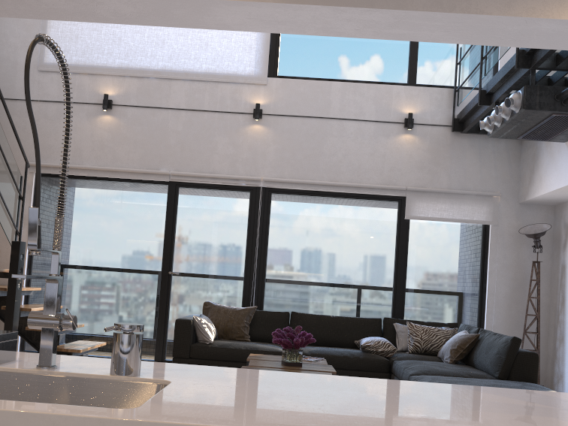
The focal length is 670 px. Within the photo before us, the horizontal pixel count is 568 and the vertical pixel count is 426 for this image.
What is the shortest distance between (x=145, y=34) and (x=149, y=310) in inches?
124

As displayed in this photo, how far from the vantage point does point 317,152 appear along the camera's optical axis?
7.55 m

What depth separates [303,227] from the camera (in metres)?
7.55

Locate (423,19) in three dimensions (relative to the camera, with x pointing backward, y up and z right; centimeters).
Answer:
(-311, 88, 64)

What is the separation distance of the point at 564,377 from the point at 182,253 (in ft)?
14.0

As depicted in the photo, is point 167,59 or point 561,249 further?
point 167,59

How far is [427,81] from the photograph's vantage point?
7687mm

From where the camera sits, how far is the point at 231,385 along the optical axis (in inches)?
64.4

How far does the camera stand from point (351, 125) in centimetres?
758

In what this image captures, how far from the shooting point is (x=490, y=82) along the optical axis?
6.28 metres

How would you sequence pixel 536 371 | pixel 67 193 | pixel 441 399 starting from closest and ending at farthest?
pixel 441 399 → pixel 536 371 → pixel 67 193

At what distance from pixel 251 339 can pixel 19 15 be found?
423cm

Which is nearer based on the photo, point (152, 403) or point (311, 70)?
point (152, 403)

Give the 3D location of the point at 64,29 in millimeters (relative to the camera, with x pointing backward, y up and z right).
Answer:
(-7762, 2103, -2527)

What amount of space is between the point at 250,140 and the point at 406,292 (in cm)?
245

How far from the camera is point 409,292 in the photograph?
7445 millimetres

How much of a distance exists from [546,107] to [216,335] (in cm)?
359

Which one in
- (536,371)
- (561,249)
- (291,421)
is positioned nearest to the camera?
(291,421)

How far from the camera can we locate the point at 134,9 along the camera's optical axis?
10.6 ft

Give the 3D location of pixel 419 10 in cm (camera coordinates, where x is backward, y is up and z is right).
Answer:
(-302, 90, 60)

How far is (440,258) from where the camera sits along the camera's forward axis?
748 centimetres

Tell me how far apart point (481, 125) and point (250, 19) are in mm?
3501

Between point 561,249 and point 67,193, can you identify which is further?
point 67,193
